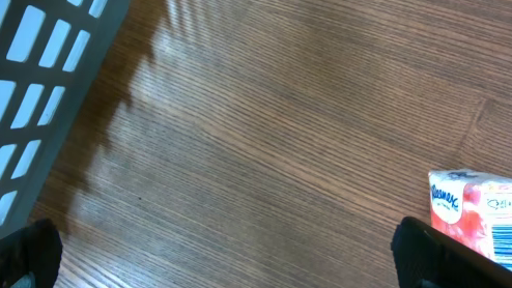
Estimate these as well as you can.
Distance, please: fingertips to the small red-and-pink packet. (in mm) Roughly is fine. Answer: 143 mm
